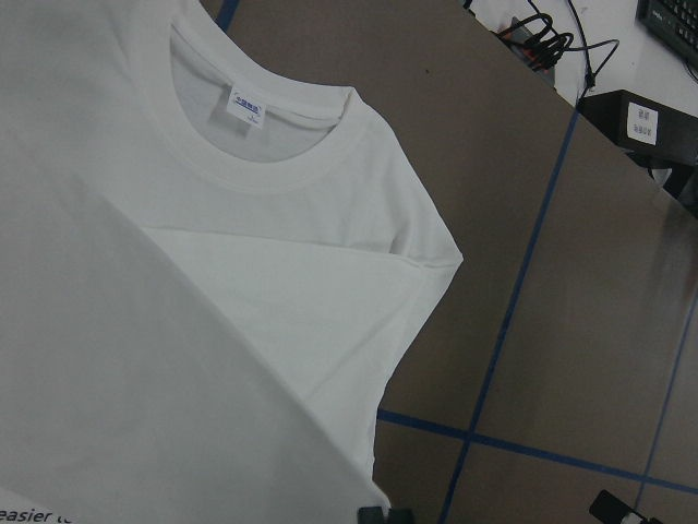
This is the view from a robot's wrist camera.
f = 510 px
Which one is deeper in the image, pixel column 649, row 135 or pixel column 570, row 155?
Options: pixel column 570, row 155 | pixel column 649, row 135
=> pixel column 649, row 135
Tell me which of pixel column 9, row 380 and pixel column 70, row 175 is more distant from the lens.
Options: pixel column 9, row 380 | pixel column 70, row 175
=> pixel column 70, row 175
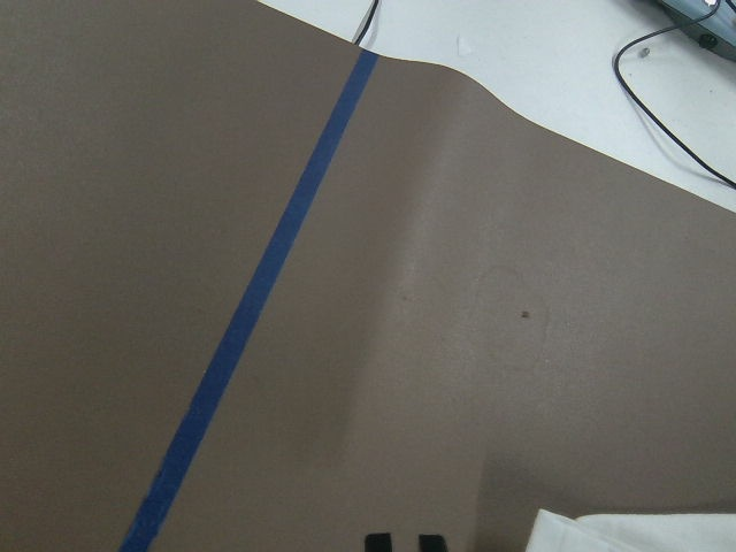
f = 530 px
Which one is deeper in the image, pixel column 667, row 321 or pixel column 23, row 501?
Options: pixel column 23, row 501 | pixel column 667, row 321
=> pixel column 667, row 321
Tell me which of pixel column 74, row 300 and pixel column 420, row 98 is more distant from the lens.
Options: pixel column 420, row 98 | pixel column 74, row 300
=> pixel column 420, row 98
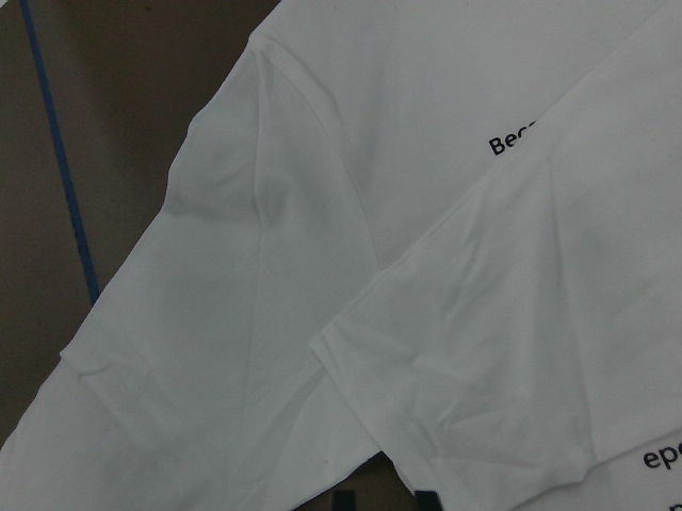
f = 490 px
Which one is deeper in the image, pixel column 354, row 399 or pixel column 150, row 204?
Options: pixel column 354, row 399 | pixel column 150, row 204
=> pixel column 150, row 204
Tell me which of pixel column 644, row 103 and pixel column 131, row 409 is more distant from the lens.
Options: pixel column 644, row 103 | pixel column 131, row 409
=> pixel column 131, row 409
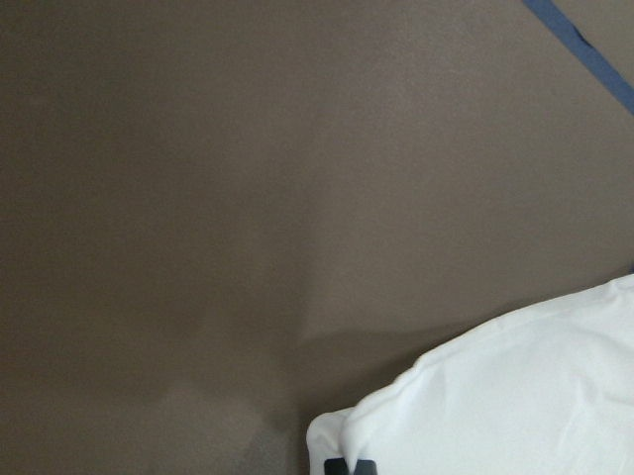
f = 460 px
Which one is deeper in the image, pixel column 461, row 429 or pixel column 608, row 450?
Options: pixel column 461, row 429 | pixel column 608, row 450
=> pixel column 608, row 450
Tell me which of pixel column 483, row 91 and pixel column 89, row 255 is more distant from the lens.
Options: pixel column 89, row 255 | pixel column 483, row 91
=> pixel column 483, row 91
